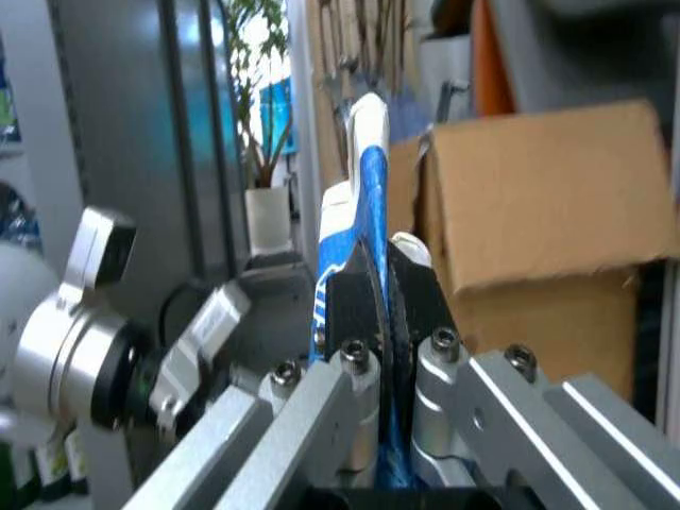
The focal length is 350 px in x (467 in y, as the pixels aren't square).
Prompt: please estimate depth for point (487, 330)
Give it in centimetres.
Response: 51.3 cm

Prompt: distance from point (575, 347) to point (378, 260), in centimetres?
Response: 55.0 cm

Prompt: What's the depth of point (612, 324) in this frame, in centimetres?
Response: 53.0 cm

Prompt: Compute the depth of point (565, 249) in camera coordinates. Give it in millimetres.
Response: 450 mm

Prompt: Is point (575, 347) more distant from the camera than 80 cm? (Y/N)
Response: N

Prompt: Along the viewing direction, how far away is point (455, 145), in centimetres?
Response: 46.3 cm

